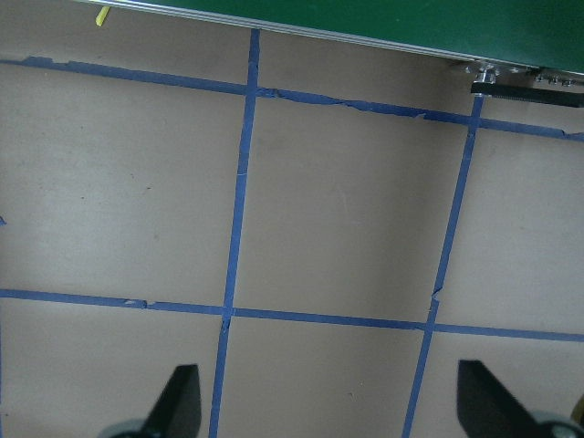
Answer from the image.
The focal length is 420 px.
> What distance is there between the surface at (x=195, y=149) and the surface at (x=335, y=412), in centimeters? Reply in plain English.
The surface at (x=195, y=149) and the surface at (x=335, y=412) are 35.8 cm apart.
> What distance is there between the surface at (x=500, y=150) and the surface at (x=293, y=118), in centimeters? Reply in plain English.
The surface at (x=500, y=150) and the surface at (x=293, y=118) are 23.1 cm apart.
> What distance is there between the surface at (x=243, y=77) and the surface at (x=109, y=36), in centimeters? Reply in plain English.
The surface at (x=243, y=77) and the surface at (x=109, y=36) are 13.1 cm apart.
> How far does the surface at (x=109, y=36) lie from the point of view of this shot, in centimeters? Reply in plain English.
Looking through the camera, the surface at (x=109, y=36) is about 40.1 cm away.
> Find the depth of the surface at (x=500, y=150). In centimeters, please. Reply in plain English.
The surface at (x=500, y=150) lies at roughly 46.3 cm from the camera.
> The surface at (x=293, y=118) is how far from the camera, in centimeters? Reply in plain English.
Seen from the camera, the surface at (x=293, y=118) lies at a depth of 43.4 cm.
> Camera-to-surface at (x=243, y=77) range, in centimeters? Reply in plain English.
The estimated depth of the surface at (x=243, y=77) from the camera is 42.1 cm.
